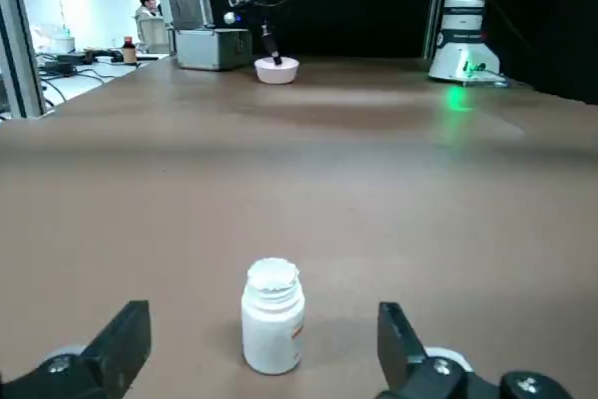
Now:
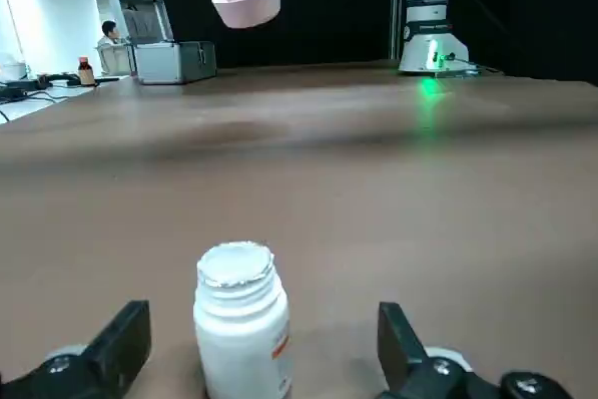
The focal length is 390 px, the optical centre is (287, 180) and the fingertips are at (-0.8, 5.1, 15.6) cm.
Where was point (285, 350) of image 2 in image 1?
[301, 334]
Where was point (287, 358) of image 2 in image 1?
[301, 338]
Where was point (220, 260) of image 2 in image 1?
[263, 270]
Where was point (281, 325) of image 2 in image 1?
[298, 319]
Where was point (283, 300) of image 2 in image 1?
[302, 302]
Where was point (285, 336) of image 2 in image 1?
[301, 325]
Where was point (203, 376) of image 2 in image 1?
[242, 344]
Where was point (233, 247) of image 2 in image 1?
[272, 261]
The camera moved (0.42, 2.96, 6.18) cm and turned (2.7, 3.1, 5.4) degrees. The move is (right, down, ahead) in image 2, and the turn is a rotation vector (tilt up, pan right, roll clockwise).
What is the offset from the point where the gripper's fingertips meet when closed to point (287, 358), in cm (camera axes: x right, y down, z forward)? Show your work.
Match in image 1: (301, 338)
Lens distortion: small
Without the rotation = (301, 338) rotated by (-2.7, -3.1, -5.4) degrees = (296, 358)
Shift in x = 296 - 287 = 9 px, too small to triangulate
Depth ≈ 14.5 cm
Right of the camera = (x - centre x) · depth / focal length = (287 - 287) · 14.5 / 390 = 0.0 cm
Down from the camera = (y - centre y) · depth / focal length = (358 - 180) · 14.5 / 390 = 6.6 cm
From the fingertips = (right, down, depth) - fingertips = (0.0, 6.6, 14.5) - (-0.8, 5.1, 15.6) = (0.8, 1.5, -1.1) cm
Between the fingers? maybe
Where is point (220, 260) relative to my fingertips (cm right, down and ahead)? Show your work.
Match in image 1: (263, 270)
Lens distortion: small
Without the rotation = (263, 270) rotated by (-2.7, -3.1, -5.4) degrees = (251, 293)
Shift in y = 293 - 260 = 33 px
Pixels from centre = 293 - 180 = 113 px
Depth = (focal length · move down - pixels from centre · move ahead) / shift = (390 · 2.96 - 113 · 6.18) / 33 = (1154.4 - 698.34) / 33 = 456.06 / 33 = 13.8 cm
Right of the camera = (x - centre x) · depth / focal length = (220 - 287) · 13.8 / 390 = -2.4 cm
Down from the camera = (y - centre y) · depth / focal length = (260 - 180) · 13.8 / 390 = 2.8 cm
From the fingertips = (right, down, depth) - fingertips = (-2.4, 2.8, 13.8) - (-0.8, 5.1, 15.6) = (-1.6, -2.3, -1.8) cm
Between the fingers? no
